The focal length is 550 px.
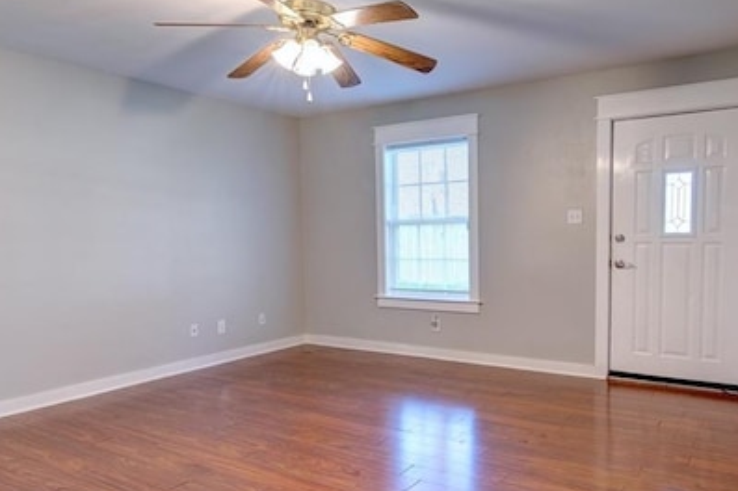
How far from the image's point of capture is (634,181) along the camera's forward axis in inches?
154

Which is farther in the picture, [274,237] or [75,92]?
[274,237]

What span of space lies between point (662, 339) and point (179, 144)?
13.3 ft

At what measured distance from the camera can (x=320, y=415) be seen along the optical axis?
11.3 ft

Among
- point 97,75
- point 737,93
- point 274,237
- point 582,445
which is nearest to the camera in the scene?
point 582,445

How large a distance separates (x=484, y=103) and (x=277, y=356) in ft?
9.68

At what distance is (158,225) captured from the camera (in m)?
4.57

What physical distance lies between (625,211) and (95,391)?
4088mm

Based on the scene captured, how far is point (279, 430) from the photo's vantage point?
3225 millimetres

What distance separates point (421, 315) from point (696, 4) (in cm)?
320

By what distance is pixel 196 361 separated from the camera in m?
4.84

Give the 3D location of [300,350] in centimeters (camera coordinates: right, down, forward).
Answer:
(-66, 104, 549)

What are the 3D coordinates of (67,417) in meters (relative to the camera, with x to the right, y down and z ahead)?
(-1.88, 1.09, 3.62)

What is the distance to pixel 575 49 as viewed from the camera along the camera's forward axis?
140 inches

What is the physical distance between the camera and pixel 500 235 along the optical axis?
4.56 metres

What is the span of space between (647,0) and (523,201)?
1.90 metres

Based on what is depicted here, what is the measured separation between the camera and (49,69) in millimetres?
3931

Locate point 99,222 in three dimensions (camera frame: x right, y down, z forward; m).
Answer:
(-1.94, -0.16, 4.20)

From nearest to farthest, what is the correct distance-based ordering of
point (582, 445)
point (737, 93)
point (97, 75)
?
point (582, 445) < point (737, 93) < point (97, 75)

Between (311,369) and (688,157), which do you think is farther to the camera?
(311,369)

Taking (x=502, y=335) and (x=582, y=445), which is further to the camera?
(x=502, y=335)

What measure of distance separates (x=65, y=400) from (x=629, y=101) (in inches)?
177

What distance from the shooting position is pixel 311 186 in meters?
5.78
